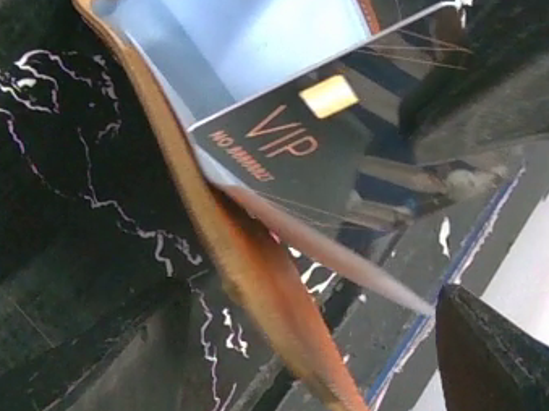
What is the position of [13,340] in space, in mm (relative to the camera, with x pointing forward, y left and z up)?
(168, 61, -32)

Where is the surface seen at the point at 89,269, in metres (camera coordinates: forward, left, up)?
(0.179, 0.046, -0.016)

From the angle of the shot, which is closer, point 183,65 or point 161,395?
point 161,395

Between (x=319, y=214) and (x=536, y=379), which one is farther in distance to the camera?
(x=319, y=214)

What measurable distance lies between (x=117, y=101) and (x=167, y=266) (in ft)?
0.17

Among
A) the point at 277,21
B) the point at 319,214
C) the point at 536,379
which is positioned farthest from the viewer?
the point at 277,21

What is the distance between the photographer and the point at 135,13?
0.501ft

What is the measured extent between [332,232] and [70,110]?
0.07 m

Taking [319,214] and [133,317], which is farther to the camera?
[319,214]

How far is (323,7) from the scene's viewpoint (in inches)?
7.86

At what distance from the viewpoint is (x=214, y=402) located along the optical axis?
242 mm

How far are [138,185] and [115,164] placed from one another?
1.0cm

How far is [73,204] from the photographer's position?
0.555 ft

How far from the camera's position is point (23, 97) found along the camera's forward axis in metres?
0.15

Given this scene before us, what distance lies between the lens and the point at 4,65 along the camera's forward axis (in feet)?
0.47

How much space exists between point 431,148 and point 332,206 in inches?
1.05

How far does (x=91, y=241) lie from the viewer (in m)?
0.18

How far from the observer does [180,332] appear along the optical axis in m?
0.14

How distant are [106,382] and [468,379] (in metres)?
0.06

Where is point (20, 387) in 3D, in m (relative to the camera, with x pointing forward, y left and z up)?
(0.088, 0.031, -0.022)

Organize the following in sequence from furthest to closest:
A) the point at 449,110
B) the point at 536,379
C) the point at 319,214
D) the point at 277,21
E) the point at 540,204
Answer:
the point at 540,204, the point at 277,21, the point at 319,214, the point at 449,110, the point at 536,379

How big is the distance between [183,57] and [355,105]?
48 mm

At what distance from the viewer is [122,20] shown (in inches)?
5.96
